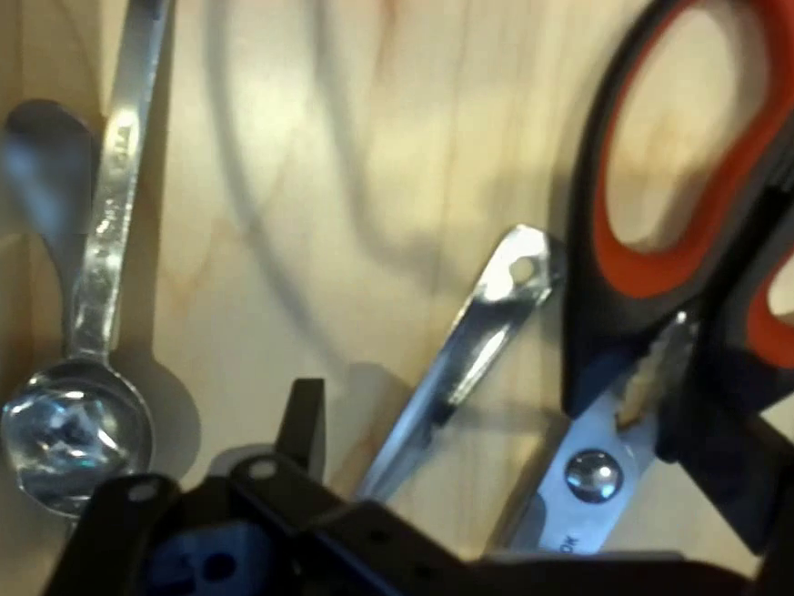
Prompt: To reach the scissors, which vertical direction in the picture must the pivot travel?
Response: Up

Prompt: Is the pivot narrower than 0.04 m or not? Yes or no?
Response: Yes

